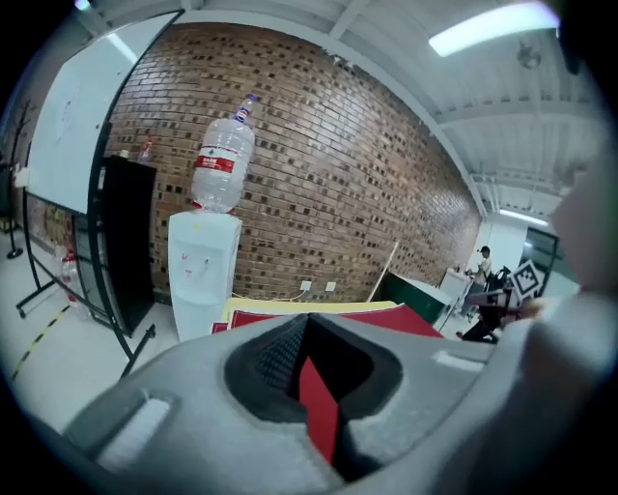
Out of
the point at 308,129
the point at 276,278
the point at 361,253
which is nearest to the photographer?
the point at 308,129

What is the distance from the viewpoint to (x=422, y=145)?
3.997ft

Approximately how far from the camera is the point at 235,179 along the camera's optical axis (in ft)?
2.005

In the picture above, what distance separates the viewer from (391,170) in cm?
117.9

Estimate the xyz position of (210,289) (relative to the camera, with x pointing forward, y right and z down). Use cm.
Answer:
(60.9, -47.2, 22.1)

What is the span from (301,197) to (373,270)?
1.049 m

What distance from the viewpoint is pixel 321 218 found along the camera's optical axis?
110.1 centimetres

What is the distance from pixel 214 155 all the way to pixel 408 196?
1693 millimetres

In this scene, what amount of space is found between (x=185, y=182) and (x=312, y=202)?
877 mm

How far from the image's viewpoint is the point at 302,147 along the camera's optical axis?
0.906 meters

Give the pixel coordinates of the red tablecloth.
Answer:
(316, 406)

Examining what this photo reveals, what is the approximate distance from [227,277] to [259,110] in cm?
105.0

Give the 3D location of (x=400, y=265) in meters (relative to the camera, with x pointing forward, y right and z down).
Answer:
(1.596, 1.118, 0.265)

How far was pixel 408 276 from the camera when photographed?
5.695ft

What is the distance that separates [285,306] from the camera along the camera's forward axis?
1.190 ft

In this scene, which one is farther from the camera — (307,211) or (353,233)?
(353,233)

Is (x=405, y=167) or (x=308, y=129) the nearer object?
(x=308, y=129)

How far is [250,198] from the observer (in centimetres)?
90.5
